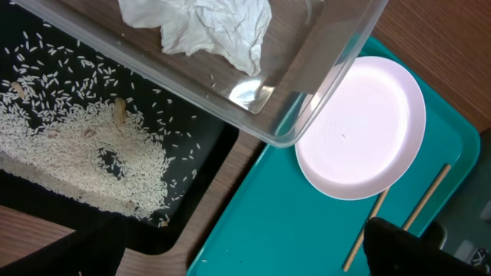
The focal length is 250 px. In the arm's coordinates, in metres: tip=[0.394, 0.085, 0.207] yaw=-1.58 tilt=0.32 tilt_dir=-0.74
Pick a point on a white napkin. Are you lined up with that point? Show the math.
White napkin: pixel (219, 26)
Spot straight below the gripper: (207, 129)
Offset right in the image ~ 0.013 m
Offset up in the image ~ 0.112 m
Image right, in the arm's axes = (cos(yaw), sin(yaw)) = (cos(-1.58), sin(-1.58)) = (-0.009, -1.000)
Image up, in the arm's axes = (-sin(yaw), cos(yaw)) = (1.000, -0.009)
Move = offset right * image right + offset up * image up = 0.013 * (-0.009, -1.000) + 0.112 * (1.000, -0.009) = (0.112, -0.014) m
Goal = tip + move = (0.394, 0.085) + (0.112, -0.014) = (0.506, 0.071) m
Distance to move = sqrt(0.112**2 + (-0.014)**2) = 0.113 m
Lined up (within 0.02 m)? 0.113 >= 0.02, so no
